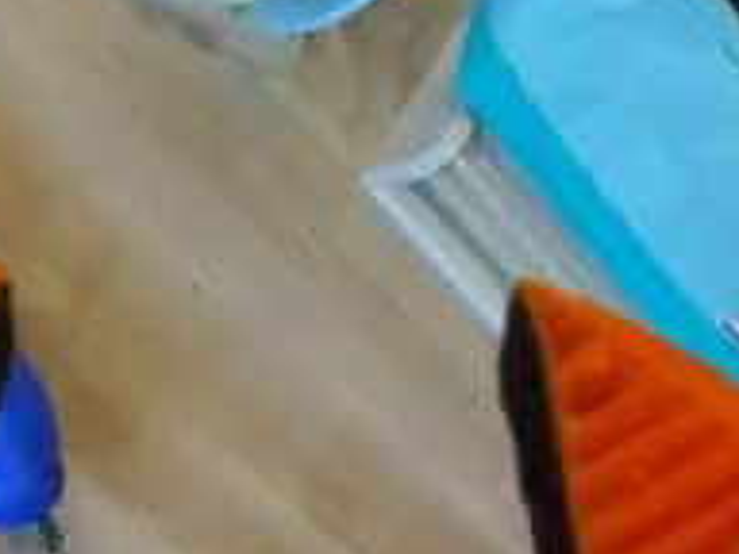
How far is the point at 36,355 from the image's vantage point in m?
0.49

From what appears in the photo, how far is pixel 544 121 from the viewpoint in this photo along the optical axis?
560mm

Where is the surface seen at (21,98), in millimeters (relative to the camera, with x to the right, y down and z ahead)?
(-128, -66, 507)

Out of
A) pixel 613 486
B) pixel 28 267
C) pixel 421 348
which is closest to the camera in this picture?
pixel 613 486

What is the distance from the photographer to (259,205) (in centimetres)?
56.6

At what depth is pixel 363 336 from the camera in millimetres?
587

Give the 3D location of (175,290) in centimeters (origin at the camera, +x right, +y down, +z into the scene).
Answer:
(-7.5, 0.5, 53.4)

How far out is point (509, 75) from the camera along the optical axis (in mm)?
554

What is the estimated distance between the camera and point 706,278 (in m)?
0.58

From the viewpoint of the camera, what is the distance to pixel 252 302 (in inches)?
21.86

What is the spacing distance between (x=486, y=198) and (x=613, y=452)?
0.43 meters

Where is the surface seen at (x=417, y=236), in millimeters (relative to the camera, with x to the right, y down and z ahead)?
(19, -17, 611)

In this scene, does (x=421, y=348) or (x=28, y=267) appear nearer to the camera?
(x=28, y=267)

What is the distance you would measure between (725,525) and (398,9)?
51.5cm

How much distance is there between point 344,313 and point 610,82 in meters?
0.14

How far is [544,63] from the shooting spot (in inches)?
21.63

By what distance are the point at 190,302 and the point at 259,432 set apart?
0.191 ft

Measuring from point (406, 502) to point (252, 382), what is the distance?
0.289 ft

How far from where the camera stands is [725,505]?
14.3cm

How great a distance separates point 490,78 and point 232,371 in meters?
0.15

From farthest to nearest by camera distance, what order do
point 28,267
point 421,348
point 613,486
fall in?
point 421,348
point 28,267
point 613,486
